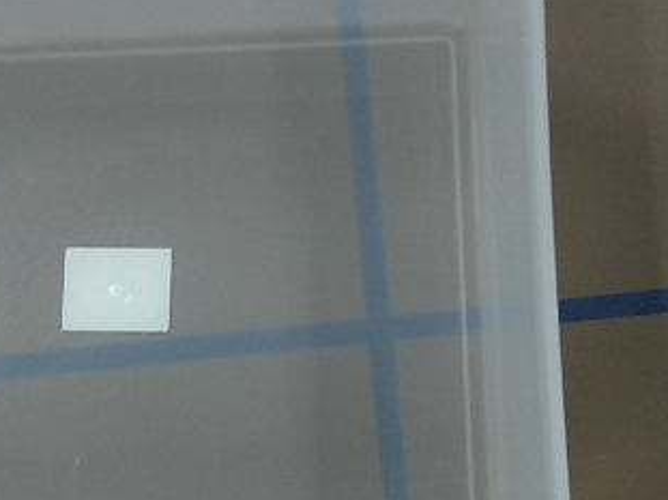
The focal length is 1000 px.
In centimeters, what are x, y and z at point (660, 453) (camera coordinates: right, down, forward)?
(13.2, 8.2, 40.0)

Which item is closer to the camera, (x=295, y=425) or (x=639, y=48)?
(x=295, y=425)

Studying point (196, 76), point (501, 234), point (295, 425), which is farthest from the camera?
point (196, 76)

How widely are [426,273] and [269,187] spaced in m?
0.075

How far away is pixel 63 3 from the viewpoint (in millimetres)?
408

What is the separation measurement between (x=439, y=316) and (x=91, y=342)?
0.144 metres

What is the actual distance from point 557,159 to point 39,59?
223mm

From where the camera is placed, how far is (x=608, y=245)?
1.368 feet

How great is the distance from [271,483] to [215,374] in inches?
1.97

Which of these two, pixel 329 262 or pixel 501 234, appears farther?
pixel 329 262

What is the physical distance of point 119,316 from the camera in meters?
0.410

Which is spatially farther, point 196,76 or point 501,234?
point 196,76

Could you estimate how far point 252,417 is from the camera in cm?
40.2

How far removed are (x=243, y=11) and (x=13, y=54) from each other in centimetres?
10.1

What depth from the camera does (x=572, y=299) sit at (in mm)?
413

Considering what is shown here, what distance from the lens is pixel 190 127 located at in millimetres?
426

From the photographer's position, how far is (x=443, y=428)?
0.402m

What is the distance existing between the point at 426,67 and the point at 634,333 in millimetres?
141

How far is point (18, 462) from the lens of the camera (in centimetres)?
39.9

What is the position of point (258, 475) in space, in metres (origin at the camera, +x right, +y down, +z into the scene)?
(-0.030, 0.091, 0.398)

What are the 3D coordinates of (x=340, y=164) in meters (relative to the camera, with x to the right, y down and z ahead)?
(0.003, -0.036, 0.423)

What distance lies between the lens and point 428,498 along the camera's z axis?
1.300 feet

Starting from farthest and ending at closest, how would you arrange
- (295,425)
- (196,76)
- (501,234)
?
(196,76) → (295,425) → (501,234)
